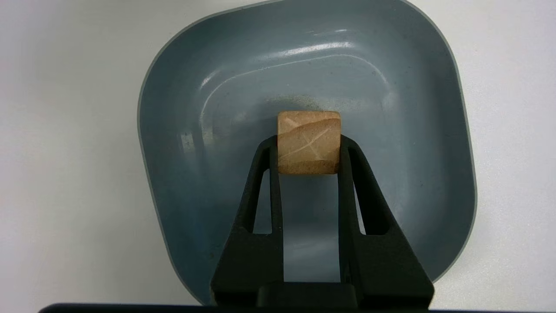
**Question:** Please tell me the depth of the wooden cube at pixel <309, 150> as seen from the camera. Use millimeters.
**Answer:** That's 110 millimeters.

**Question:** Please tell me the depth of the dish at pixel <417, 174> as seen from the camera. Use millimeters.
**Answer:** That's 136 millimeters.

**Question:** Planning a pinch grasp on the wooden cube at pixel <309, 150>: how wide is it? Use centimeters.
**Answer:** Close to 2.4 centimeters.

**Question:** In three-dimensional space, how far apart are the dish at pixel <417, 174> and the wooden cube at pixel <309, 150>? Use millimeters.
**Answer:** I'd say 62 millimeters.

